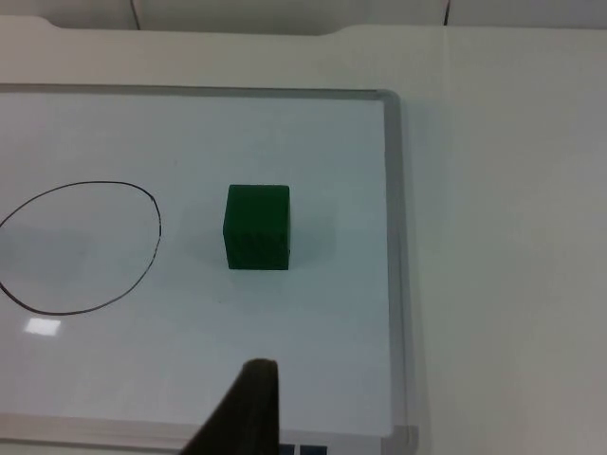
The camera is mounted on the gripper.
measured depth of the board near (391, 238) (cm): 49.2
the pale table near (503, 238) observed depth (cm): 49.0
Euclidean distance the spot at pixel (554, 88) to the board near (391, 238) (cm): 28.0
depth at the spot at pixel (20, 321) (cm): 45.1
measured depth of the spot at pixel (299, 325) (cm): 43.8
camera-to-spot at pixel (554, 88) distance (cm): 61.9
the spot at pixel (184, 63) depth (cm): 67.8
depth at the spot at pixel (203, 382) (cm): 41.1
